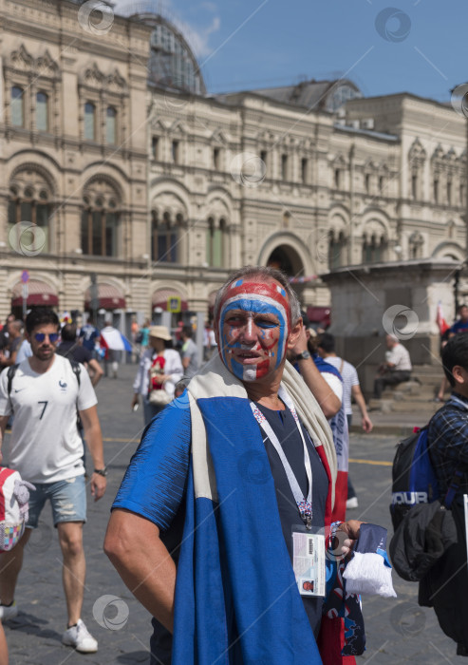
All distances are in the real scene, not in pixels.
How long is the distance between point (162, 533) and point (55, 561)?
14.2ft

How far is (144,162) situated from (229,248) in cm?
716

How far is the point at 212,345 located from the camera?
113 ft

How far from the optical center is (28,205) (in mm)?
37312

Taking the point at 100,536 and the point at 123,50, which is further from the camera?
the point at 123,50

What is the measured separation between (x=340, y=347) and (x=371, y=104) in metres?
43.0

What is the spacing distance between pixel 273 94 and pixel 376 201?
38.0 feet

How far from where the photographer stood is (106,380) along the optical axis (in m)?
24.4

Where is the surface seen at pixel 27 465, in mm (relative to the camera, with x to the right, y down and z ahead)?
(-1126, 720, 4719)

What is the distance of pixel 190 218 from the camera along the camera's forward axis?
4391 centimetres

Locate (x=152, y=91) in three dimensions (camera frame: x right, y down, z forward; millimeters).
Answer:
(-3980, -11731, 42281)

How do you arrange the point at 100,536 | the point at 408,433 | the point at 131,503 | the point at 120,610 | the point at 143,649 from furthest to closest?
the point at 408,433
the point at 100,536
the point at 143,649
the point at 120,610
the point at 131,503

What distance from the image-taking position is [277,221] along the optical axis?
48188 millimetres

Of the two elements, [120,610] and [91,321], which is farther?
[91,321]

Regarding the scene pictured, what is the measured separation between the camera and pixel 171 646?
2.09 metres

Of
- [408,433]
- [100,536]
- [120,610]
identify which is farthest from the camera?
[408,433]

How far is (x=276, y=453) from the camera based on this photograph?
7.18 ft

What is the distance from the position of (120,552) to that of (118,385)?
21.0 meters

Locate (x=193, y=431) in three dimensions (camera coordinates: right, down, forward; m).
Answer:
(-0.10, 0.23, 2.04)

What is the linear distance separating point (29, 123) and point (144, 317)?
9861 millimetres

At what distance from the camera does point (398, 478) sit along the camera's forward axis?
3350mm

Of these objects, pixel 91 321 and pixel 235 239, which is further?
pixel 235 239

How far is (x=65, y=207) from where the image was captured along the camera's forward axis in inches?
1497
